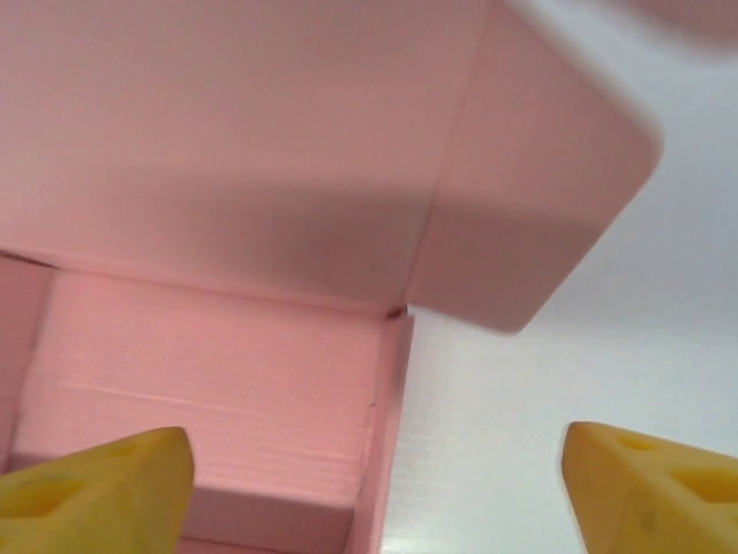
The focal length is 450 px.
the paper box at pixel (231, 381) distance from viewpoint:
0.18m
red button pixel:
not in the image
